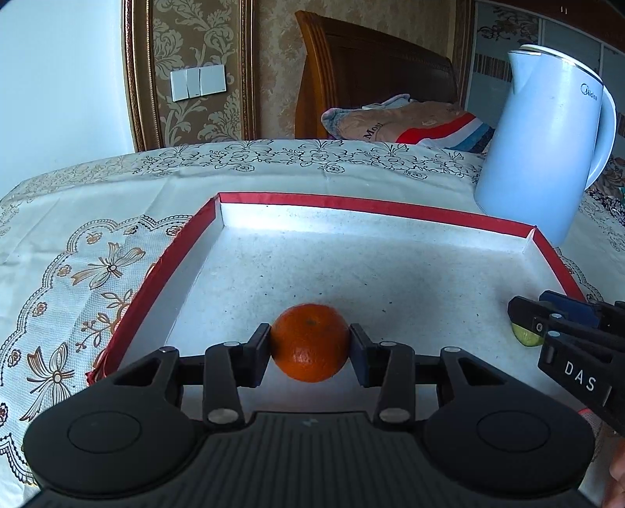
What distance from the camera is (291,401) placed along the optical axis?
0.145m

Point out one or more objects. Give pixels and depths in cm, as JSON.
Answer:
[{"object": "orange tangerine", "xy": [310, 342], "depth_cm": 13.0}, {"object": "shallow red-rimmed tray", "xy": [351, 203], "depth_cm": 24.8}, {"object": "patterned tablecloth", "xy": [97, 234], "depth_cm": 26.1}, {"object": "wooden headboard", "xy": [371, 70], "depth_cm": 113.0}]

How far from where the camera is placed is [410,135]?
2.939 ft

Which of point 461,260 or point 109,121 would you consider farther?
point 109,121

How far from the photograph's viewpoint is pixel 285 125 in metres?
1.084

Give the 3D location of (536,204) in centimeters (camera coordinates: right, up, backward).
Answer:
(26.4, 6.5, -26.1)

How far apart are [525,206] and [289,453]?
0.355 m

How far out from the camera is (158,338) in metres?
0.164

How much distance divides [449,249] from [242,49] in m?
0.877

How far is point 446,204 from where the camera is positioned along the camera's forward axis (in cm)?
33.0

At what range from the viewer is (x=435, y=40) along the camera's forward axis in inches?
65.28

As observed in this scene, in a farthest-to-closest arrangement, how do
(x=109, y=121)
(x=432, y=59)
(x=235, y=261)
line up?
(x=432, y=59)
(x=109, y=121)
(x=235, y=261)

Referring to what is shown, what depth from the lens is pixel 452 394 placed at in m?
0.066

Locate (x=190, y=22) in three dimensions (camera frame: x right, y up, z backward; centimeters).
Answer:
(-33.1, 66.1, -56.1)

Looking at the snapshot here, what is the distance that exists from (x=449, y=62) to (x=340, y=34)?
160.7 cm

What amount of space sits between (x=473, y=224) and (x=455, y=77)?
264.3cm

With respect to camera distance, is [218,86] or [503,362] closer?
[503,362]

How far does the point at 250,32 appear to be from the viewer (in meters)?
0.710
